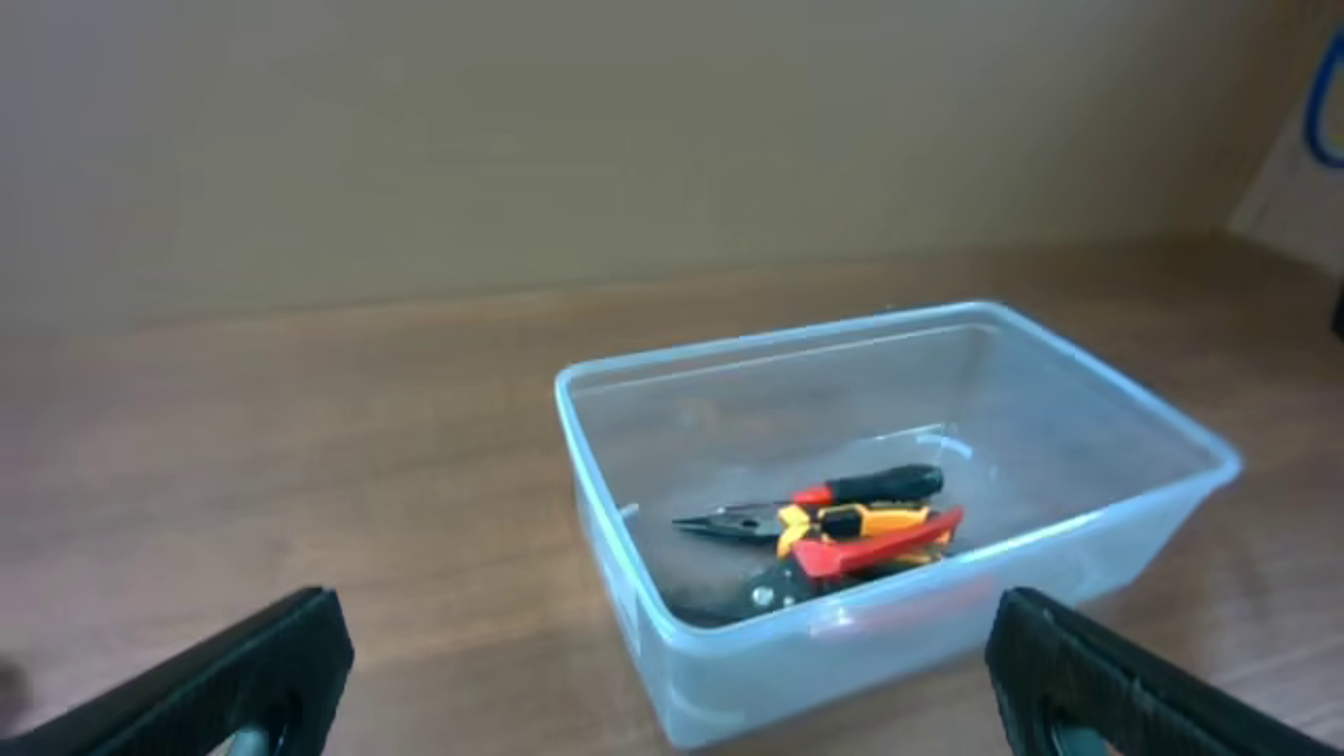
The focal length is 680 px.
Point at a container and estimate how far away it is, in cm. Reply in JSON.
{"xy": [725, 421], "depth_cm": 43.1}
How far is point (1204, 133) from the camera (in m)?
0.829
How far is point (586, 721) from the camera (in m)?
0.309
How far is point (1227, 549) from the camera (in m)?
0.416
